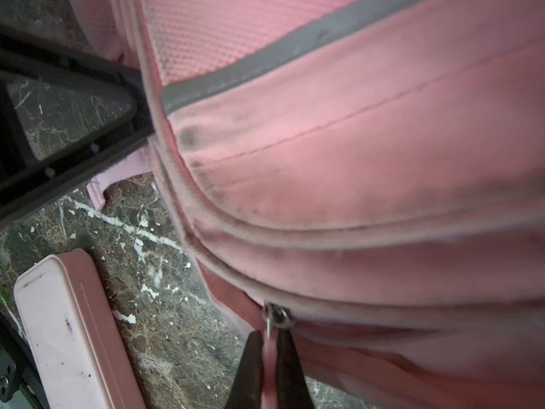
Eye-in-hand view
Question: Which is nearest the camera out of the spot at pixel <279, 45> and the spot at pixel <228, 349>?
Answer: the spot at pixel <279, 45>

